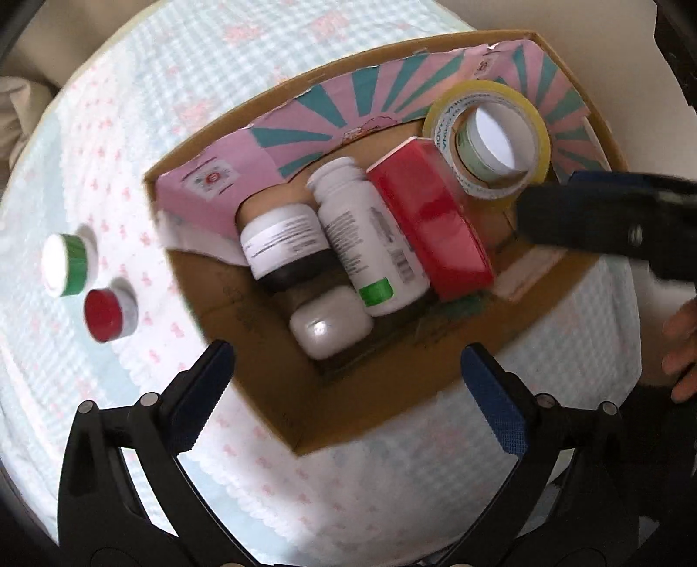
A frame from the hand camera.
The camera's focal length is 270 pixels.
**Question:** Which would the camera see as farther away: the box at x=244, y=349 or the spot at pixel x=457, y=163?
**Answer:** spot at pixel x=457, y=163

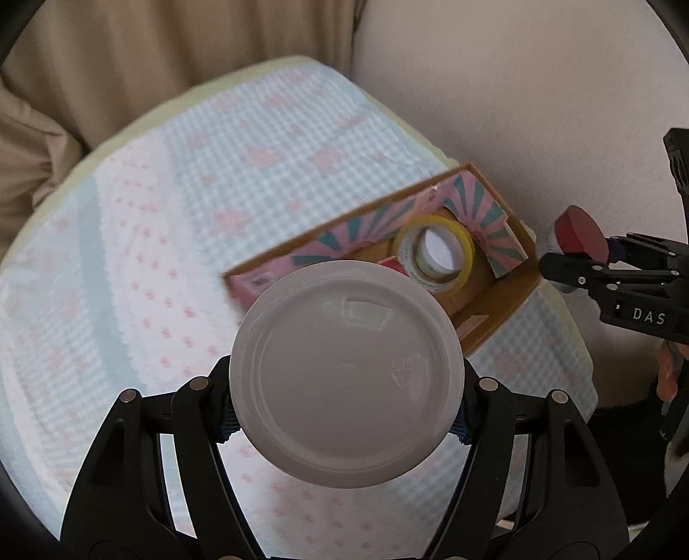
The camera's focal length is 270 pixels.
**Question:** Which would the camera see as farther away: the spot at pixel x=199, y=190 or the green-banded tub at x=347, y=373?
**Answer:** spot at pixel x=199, y=190

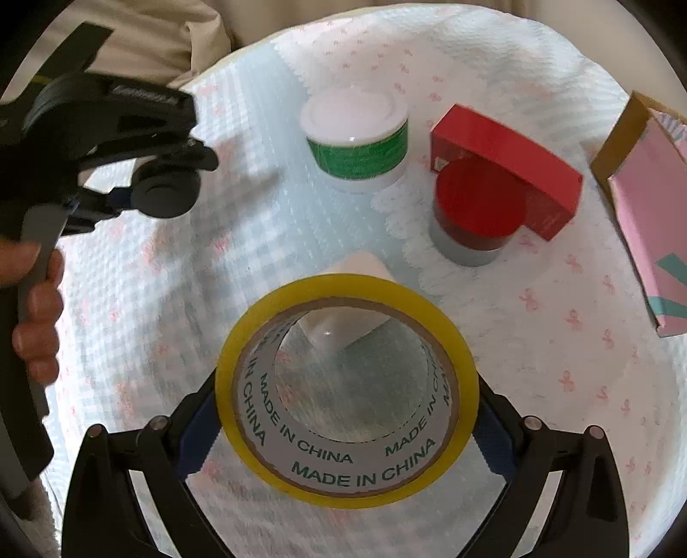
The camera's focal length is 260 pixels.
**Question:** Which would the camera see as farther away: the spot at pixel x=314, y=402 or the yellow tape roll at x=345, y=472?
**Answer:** spot at pixel x=314, y=402

